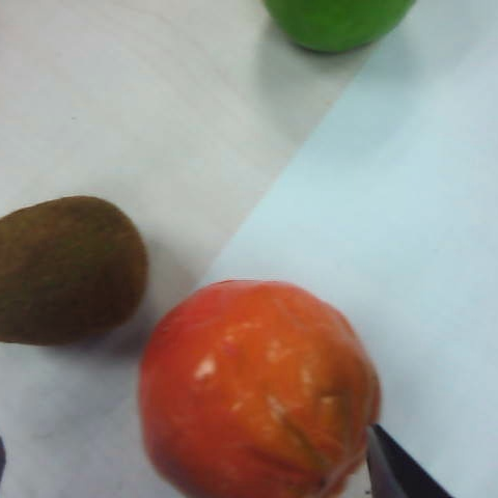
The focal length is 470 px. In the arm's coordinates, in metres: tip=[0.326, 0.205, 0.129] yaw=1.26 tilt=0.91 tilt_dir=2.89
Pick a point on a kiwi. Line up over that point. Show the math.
Kiwi: at (53, 274)
Spot straight below the gripper: (201, 430)
Gap right in the image ≈ -0.057 m
Gap up in the image ≈ 0.050 m
Image right, in the arm's axes = (cos(yaw), sin(yaw)) = (cos(1.26), sin(1.26)) = (0.306, 0.952)
Image up, in the arm's axes = (-sin(yaw), cos(yaw)) = (-0.952, 0.306)
Move = gap right * image right + gap up * image up = -0.057 * (0.306, 0.952) + 0.050 * (-0.952, 0.306) = (-0.065, -0.039) m
New position = tip + move = (0.326, 0.205) + (-0.065, -0.039) = (0.261, 0.166) m
Length of the move = sqrt((-0.065)^2 + (-0.039)^2) = 0.076 m
Lined up before moving (within 0.02 m)? 0.076 >= 0.02, so no
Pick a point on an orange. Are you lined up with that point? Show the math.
Orange: at (258, 393)
Spot straight below the gripper: (201, 430)
Gap right in the image ≈ 0.015 m
Gap up in the image ≈ 0.009 m
Image right, in the arm's axes = (cos(yaw), sin(yaw)) = (cos(1.26), sin(1.26)) = (0.306, 0.952)
Image up, in the arm's axes = (-sin(yaw), cos(yaw)) = (-0.952, 0.306)
Move = gap right * image right + gap up * image up = 0.015 * (0.306, 0.952) + 0.009 * (-0.952, 0.306) = (-0.004, 0.017) m
New position = tip + move = (0.326, 0.205) + (-0.004, 0.017) = (0.322, 0.222) m
Length of the move = sqrt((-0.004)^2 + 0.017^2) = 0.017 m
Lined up (within 0.02 m)? 0.017 < 0.02, so yes
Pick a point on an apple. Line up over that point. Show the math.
Apple: at (319, 25)
Spot straight below the gripper: (201, 430)
Gap right in the image ≈ 0.041 m
Gap up in the image ≈ 0.167 m
Image right, in the arm's axes = (cos(yaw), sin(yaw)) = (cos(1.26), sin(1.26)) = (0.306, 0.952)
Image up, in the arm's axes = (-sin(yaw), cos(yaw)) = (-0.952, 0.306)
Move = gap right * image right + gap up * image up = 0.041 * (0.306, 0.952) + 0.167 * (-0.952, 0.306) = (-0.146, 0.090) m
New position = tip + move = (0.326, 0.205) + (-0.146, 0.090) = (0.180, 0.295) m
Length of the move = sqrt((-0.146)^2 + 0.090^2) = 0.172 m
Lined up before moving (within 0.02 m)? 0.172 >= 0.02, so no
